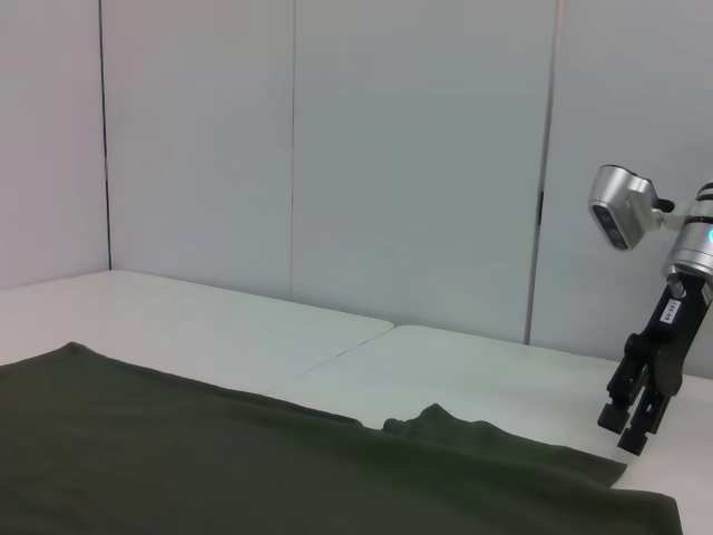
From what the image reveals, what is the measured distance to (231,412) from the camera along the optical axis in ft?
2.082

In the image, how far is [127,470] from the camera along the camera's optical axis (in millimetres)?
528

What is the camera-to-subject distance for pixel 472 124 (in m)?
0.886

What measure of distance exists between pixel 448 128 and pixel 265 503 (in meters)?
0.580

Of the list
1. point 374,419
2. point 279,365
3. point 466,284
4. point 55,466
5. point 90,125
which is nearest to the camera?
point 55,466

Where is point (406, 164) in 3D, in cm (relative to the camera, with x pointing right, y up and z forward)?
(7.9, 15.0, 94.2)

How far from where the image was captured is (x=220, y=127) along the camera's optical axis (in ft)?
3.551

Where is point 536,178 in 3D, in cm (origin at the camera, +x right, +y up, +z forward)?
(23.7, 11.8, 86.1)

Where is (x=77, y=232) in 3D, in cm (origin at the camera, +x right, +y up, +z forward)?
(-46.5, 6.8, 117.1)

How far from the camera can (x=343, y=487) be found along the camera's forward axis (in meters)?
0.511

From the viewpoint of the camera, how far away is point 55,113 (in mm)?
1097

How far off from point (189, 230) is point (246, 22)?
349 millimetres

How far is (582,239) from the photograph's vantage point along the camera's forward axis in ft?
2.779

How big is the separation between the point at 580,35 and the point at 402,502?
0.592 metres

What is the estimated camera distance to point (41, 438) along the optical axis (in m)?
0.575

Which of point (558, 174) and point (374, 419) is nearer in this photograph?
point (374, 419)

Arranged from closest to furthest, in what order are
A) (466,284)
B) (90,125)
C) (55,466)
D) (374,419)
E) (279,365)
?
(55,466), (374,419), (279,365), (466,284), (90,125)

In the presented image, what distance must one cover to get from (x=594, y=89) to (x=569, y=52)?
0.053 meters

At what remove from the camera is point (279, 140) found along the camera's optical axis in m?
1.036

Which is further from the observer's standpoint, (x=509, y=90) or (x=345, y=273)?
(x=345, y=273)

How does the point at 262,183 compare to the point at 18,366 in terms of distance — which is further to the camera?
the point at 262,183

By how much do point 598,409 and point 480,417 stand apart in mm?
127

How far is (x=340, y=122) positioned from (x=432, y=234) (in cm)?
21.2
